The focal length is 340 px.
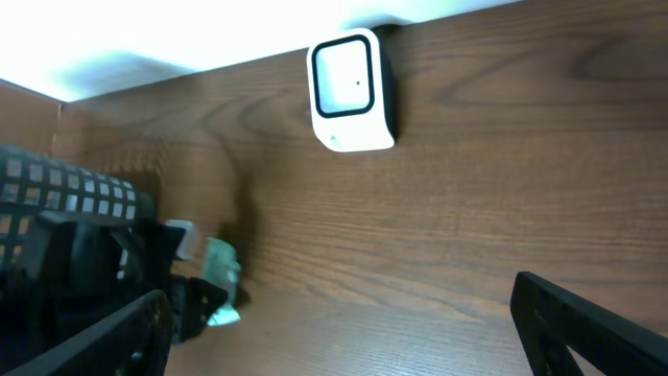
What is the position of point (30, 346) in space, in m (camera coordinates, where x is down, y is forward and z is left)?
(0.115, 0.242, 0.216)

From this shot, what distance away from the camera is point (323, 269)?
42.7cm

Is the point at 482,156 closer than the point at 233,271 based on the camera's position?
Yes

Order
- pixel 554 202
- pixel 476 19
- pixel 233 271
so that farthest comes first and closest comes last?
pixel 233 271
pixel 476 19
pixel 554 202

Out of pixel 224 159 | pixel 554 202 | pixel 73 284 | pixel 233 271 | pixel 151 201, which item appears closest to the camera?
pixel 73 284

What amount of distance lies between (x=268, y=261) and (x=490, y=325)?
279 millimetres

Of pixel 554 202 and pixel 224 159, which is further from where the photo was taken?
pixel 224 159

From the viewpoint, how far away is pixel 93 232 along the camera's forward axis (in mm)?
281

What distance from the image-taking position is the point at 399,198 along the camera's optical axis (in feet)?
1.31

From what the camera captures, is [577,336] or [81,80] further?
[81,80]

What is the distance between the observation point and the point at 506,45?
0.38 metres

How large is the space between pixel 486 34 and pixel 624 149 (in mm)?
186

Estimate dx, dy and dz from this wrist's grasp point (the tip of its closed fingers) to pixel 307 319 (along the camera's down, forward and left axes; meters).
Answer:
(0.131, 0.328, 0.029)

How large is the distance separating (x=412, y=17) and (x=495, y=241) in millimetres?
289

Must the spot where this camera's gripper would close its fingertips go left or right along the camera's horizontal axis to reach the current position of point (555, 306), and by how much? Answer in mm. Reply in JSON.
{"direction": "right", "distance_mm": 51}

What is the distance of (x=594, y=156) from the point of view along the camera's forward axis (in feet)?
1.05

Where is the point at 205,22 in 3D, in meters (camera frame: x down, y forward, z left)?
(-0.231, 0.474, 0.177)

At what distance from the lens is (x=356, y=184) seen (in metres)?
0.43

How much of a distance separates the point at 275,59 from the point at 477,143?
1.106 ft

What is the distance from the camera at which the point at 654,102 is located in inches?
12.13

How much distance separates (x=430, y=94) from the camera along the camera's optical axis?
0.41 meters

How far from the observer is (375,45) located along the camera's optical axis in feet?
1.17

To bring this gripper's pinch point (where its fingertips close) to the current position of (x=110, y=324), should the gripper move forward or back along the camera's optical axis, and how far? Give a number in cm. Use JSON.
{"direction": "back", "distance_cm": 2.1}

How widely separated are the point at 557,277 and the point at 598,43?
237 mm

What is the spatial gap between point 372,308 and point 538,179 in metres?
0.22

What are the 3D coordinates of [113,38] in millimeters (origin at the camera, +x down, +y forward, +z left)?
(-238, 538, 349)

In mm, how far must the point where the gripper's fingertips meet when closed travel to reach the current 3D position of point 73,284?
280
